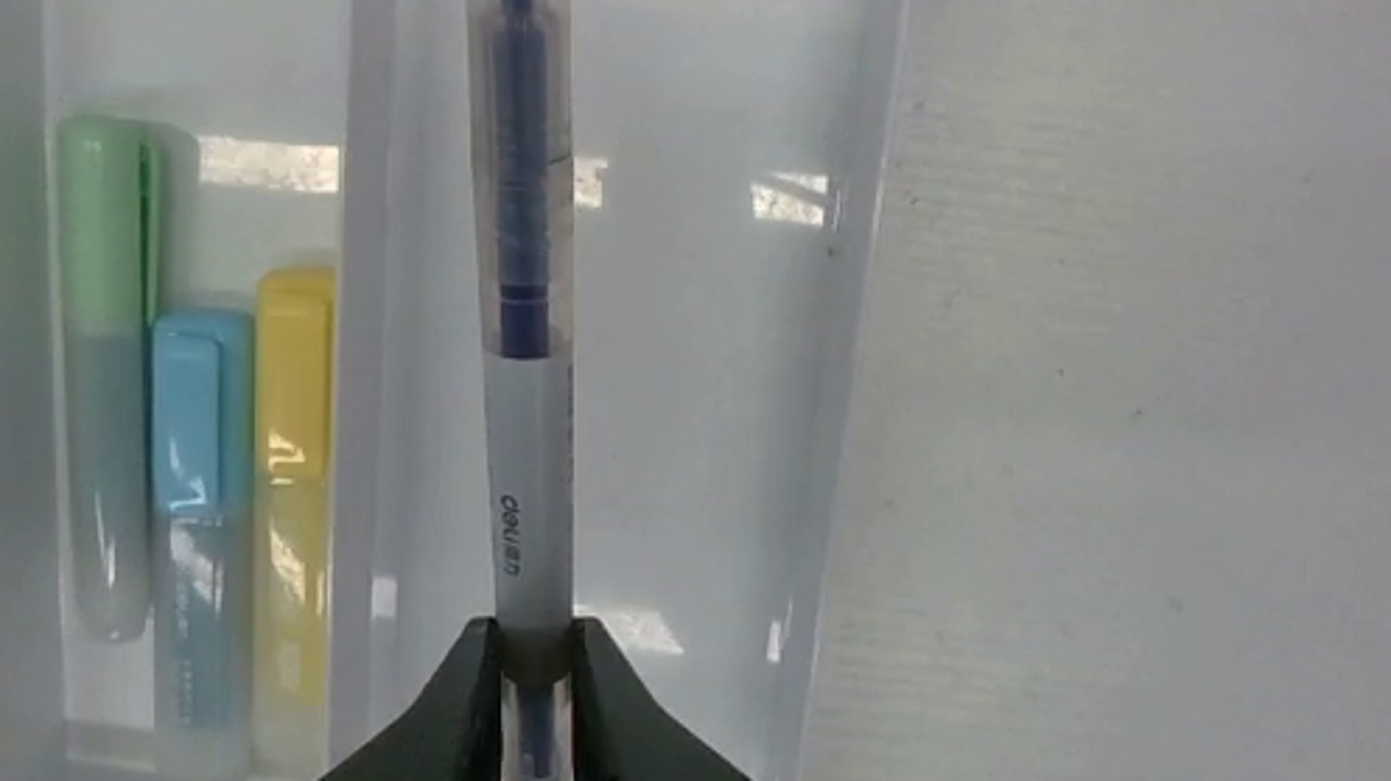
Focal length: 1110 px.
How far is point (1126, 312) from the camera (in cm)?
23.3
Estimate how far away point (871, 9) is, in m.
0.219
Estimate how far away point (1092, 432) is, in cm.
24.0
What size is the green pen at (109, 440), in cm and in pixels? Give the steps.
Real size ≈ 12.4 cm
Edge pixels: (109, 118), (109, 639)
Apparent size = 639 − 118 = 521 px
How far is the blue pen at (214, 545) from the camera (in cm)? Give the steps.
Real size ≈ 2.2 cm
Edge pixels: (154, 545), (249, 546)
Apparent size = √((249 − 154)² + (546 − 545)²) = 95 px
Depth = focal length × real size ÷ apparent size = 1110 × 2.2 ÷ 95 = 25.7 cm
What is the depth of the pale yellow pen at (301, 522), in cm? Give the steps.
Real size ≈ 1.6 cm
Edge pixels: (257, 522), (327, 523)
Apparent size = √((327 − 257)² + (523 − 522)²) = 70 px
Depth = focal length × real size ÷ apparent size = 1110 × 1.6 ÷ 70 = 25.4 cm
